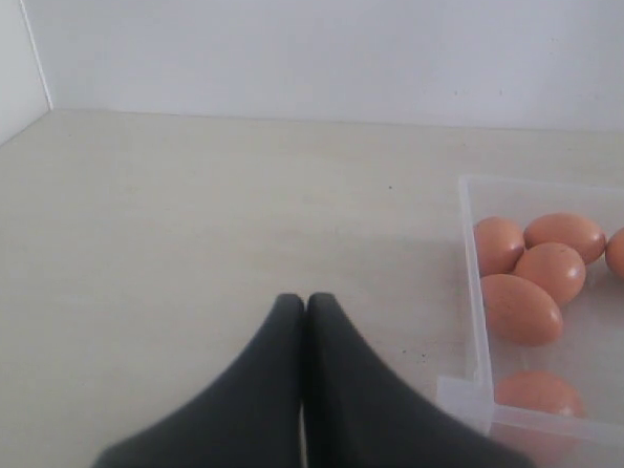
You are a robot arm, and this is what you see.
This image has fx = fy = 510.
Compute the depth of the point at [411, 93] in camera coordinates.
Around 0.645 meters
In three-dimensional space, how far apart are the point at [411, 93] and the pale tabletop located at [187, 214]?
Around 0.325 meters
Work out how far the pale tabletop located at [187, 214] is from the camera's viewpoint.
Around 0.505 meters
What depth does the camera see the point at [531, 395] at?
Around 0.290 meters
Which object lies further away from the lens, the point at [359, 346] or the point at [451, 215]?
The point at [451, 215]
Depth estimate for the point at [513, 435], please.
Around 0.240 meters
What depth does the camera see the point at [278, 143] at?
Around 0.638 meters
how far away is the point at [80, 291] from the camera in this shot
Around 0.414 meters
